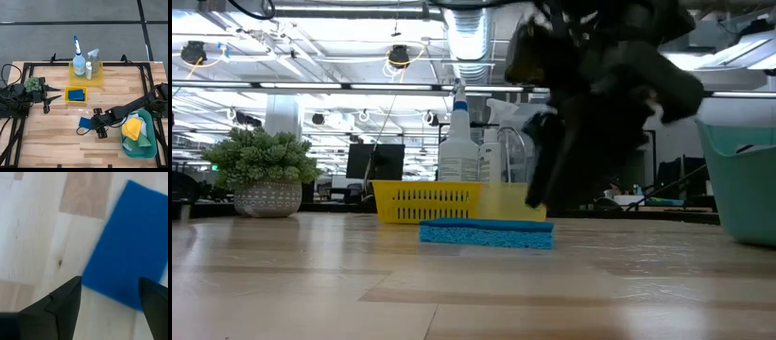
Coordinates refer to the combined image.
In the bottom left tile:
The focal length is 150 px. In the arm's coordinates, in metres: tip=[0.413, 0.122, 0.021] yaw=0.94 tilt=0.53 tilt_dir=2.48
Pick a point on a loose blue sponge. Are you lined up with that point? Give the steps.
Loose blue sponge: pixel (135, 270)
Where the gripper would land: (107, 282)
Error right in the picture: about 0.025 m
Error up in the picture: about 0.010 m
Picture right, in the arm's axes = (cos(yaw), sin(yaw)) = (cos(0.94), sin(0.94)) = (0.590, 0.808)
Picture up, in the arm's axes = (-sin(yaw), cos(yaw)) = (-0.808, 0.590)
Move = error right * picture right + error up * picture up = 0.025 * (0.590, 0.808) + 0.010 * (-0.808, 0.590) = (0.007, 0.026) m
Goal = tip + move = (0.413, 0.122) + (0.007, 0.026) = (0.420, 0.148) m
Length of the move = sqrt(0.007^2 + 0.026^2) = 0.027 m
Lined up (within 0.02 m)? 0.027 >= 0.02, so no
